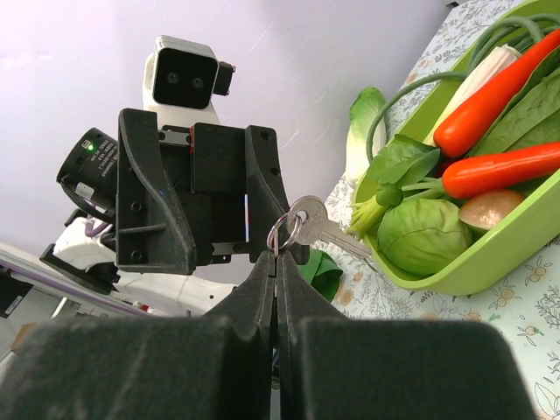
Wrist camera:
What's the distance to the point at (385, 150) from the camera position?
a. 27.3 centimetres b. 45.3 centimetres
b
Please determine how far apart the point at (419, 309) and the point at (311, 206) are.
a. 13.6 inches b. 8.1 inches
a
